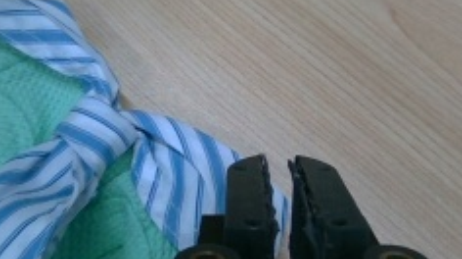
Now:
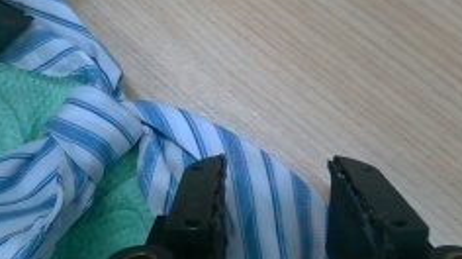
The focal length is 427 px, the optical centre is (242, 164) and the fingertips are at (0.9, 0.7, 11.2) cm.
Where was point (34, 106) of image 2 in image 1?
[41, 111]
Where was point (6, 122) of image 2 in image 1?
[19, 124]
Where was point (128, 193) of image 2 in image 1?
[120, 184]
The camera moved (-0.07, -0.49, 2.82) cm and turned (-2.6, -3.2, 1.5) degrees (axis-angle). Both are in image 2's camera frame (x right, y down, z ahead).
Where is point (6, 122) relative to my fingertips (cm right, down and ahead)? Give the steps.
In image 1: (19, 124)
Lens distortion: small
Corrected for the turn = (19, 124) rotated by (2.6, 3.2, -1.5) degrees = (46, 111)
Shift in x = 46 - 6 = 40 px
Pixels from centre = 46 - 242 = -196 px
Depth = (focal length * move right - pixels from centre * move ahead) / shift = (427 * (-0.07) - (-196) * 2.82) / 40 = (-29.89 - (-552.72)) / 40 = 522.83 / 40 = 13.1 cm
Right of the camera = (x - centre x) * depth / focal length = (6 - 242) * 13.1 / 427 = -7.2 cm
Down from the camera = (y - centre y) * depth / focal length = (122 - 164) * 13.1 / 427 = -1.3 cm
Offset = (right, down, depth) - fingertips = (-7.2, -1.3, 13.1) - (0.9, 0.7, 11.2) = (-8.1, -2.0, 1.9) cm
Between the fingers? no
